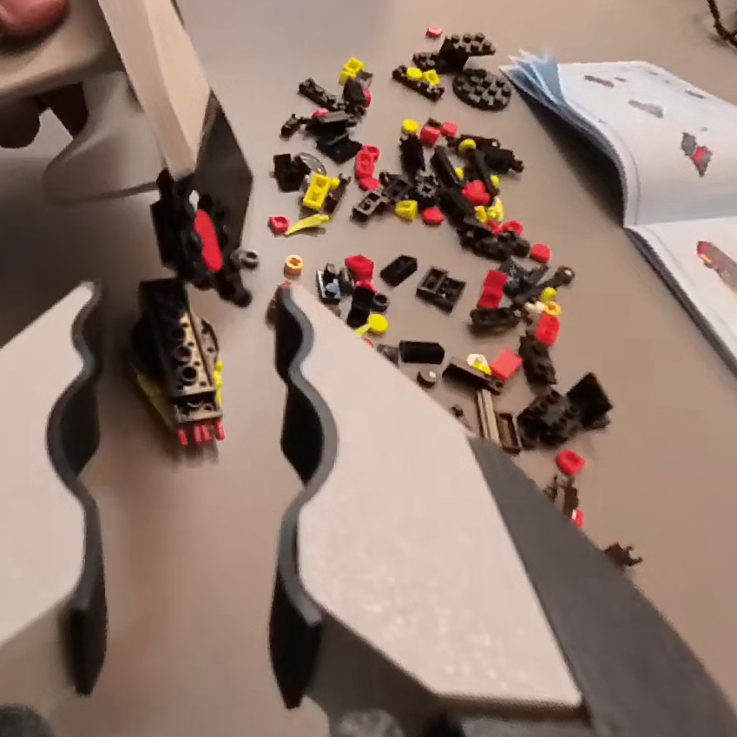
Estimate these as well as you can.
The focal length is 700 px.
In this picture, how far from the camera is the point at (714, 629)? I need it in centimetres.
That's 26.1 cm.
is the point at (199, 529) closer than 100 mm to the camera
no
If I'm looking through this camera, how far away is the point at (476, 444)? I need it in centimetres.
It's 9.8 cm away.
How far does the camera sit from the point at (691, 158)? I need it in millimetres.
Looks like 385 mm.
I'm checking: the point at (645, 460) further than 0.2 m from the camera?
yes
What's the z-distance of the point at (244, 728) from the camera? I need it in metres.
Estimated at 0.191 m.
